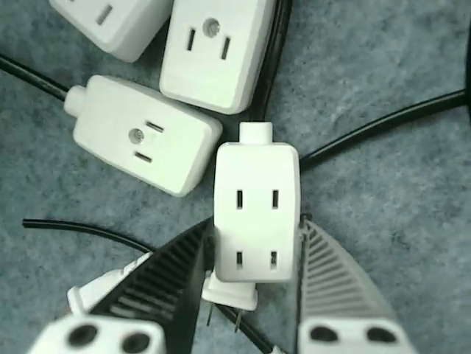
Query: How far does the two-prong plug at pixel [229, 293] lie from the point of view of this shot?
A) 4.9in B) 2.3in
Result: A
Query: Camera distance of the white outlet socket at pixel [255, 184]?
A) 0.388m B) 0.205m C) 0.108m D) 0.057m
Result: C
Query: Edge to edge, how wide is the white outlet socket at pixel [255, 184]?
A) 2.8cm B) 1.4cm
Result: A
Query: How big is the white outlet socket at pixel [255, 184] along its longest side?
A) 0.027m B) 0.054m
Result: B
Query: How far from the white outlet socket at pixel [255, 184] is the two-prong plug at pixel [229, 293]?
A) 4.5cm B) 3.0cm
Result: A
